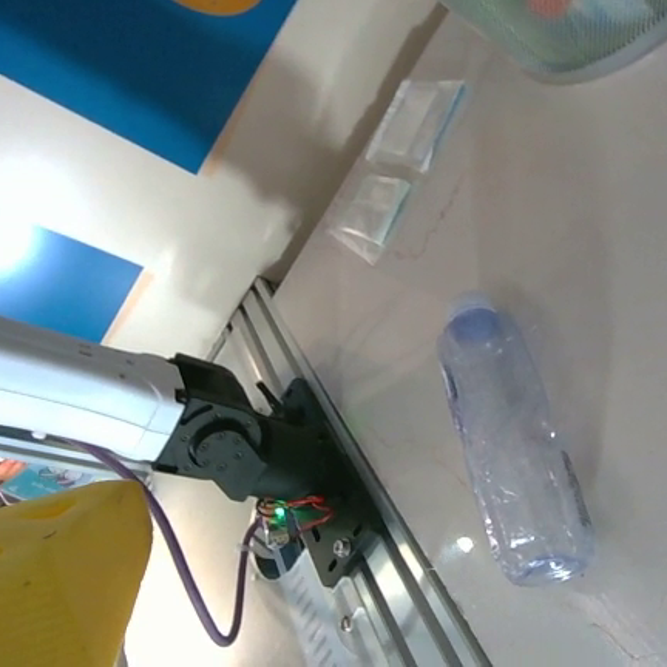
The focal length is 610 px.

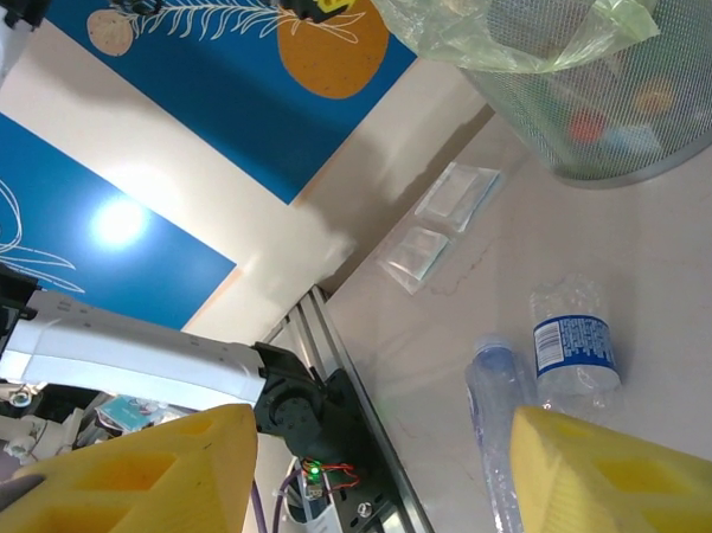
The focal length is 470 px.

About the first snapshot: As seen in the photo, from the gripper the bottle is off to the right.
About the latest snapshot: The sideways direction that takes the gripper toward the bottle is right.
